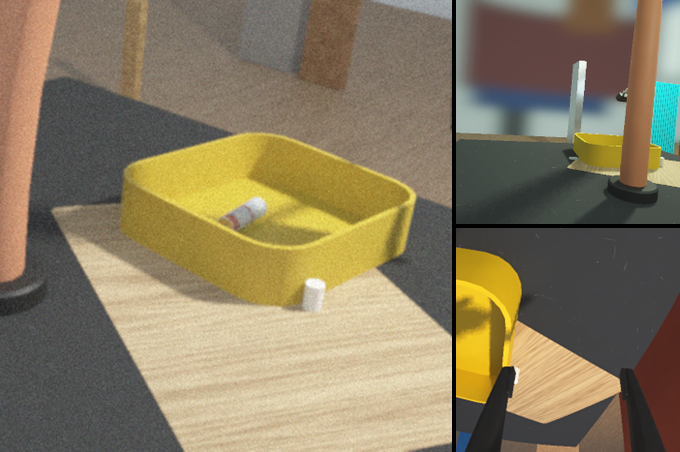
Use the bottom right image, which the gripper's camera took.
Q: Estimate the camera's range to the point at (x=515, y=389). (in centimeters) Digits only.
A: 41.9
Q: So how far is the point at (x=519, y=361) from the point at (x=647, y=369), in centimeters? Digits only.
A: 50.6
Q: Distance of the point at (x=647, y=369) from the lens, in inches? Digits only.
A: 27.8
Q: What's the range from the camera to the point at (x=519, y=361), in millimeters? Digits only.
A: 347
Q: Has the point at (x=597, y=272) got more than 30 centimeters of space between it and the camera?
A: no
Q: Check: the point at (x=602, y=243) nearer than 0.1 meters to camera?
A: no
